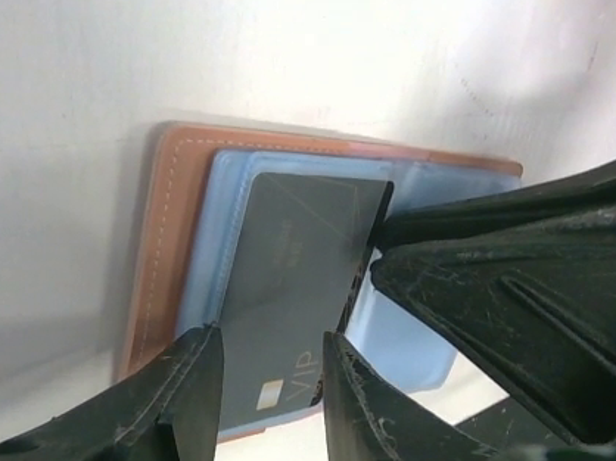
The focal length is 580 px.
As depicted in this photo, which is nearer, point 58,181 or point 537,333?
point 58,181

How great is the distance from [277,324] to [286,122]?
6.2cm

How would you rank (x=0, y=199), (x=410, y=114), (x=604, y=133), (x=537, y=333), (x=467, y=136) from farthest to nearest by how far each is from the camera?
(x=604, y=133)
(x=467, y=136)
(x=410, y=114)
(x=537, y=333)
(x=0, y=199)

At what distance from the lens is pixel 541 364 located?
0.17 metres

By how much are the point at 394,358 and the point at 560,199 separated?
0.298 feet

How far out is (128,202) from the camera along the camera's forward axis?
0.14 metres

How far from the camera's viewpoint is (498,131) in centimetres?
22.0

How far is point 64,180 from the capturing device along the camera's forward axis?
0.13 meters

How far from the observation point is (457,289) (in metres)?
0.17

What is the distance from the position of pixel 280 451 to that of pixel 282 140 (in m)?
0.13

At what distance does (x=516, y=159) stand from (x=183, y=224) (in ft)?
0.48

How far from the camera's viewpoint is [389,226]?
7.51 inches

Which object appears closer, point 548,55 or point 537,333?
point 537,333

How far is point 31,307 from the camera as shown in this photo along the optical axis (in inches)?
5.28

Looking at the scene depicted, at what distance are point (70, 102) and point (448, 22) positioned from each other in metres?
0.12

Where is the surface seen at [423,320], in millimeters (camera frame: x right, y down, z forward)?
(34, 27, 175)

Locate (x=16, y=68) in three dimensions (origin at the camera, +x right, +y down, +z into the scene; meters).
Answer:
(-0.057, -0.032, 0.114)

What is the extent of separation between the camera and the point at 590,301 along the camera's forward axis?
16.0cm

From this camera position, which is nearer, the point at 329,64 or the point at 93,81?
the point at 93,81

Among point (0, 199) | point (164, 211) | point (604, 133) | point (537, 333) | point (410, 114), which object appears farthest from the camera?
point (604, 133)

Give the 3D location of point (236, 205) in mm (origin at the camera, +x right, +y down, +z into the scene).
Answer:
(-19, -7, 153)

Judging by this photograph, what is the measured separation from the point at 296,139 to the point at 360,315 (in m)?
0.07

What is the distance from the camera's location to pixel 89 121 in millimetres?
126
